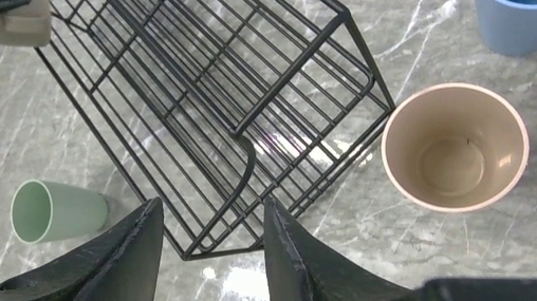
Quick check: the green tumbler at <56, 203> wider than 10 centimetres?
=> no
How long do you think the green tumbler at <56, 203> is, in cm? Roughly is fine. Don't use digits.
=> twelve centimetres
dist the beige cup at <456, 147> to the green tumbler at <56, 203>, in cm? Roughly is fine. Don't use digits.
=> forty-three centimetres
